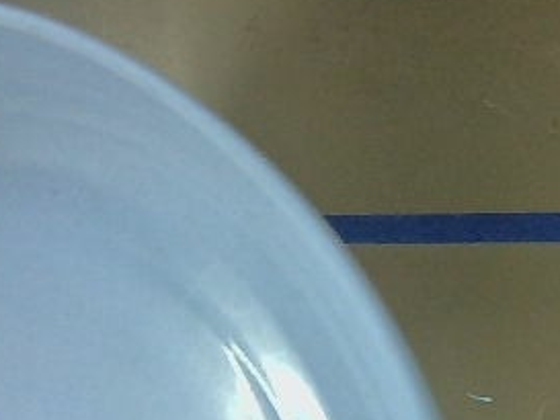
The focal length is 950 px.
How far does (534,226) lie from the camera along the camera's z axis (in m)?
0.298

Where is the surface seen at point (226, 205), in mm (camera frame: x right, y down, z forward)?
(-9, -1, 174)

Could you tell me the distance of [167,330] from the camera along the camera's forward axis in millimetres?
184

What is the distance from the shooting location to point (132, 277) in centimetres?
18.4

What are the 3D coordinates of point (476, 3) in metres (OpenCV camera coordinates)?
(0.060, -0.063, 0.290)

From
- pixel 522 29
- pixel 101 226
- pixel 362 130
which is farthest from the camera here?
pixel 362 130

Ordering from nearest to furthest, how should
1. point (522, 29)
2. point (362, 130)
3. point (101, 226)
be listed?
1. point (101, 226)
2. point (522, 29)
3. point (362, 130)

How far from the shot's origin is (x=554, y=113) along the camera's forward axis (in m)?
0.289

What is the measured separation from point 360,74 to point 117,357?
0.148 meters

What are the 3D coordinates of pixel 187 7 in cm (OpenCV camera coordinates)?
(-2.9, -6.4, 31.6)

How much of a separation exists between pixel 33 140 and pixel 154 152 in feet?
0.075

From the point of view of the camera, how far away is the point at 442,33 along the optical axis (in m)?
0.295

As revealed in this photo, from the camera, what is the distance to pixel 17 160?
0.601ft

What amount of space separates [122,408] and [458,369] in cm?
15.6

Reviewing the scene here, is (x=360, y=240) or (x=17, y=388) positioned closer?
(x=17, y=388)

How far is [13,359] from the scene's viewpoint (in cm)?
19.4

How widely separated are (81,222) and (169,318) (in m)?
0.024

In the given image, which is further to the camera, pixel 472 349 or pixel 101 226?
pixel 472 349

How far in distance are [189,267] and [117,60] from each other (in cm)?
4.2

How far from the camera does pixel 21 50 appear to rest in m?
0.171

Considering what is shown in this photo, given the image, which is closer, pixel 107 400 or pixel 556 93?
pixel 107 400

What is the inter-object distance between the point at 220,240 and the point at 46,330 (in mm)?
41

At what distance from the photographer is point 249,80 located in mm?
315
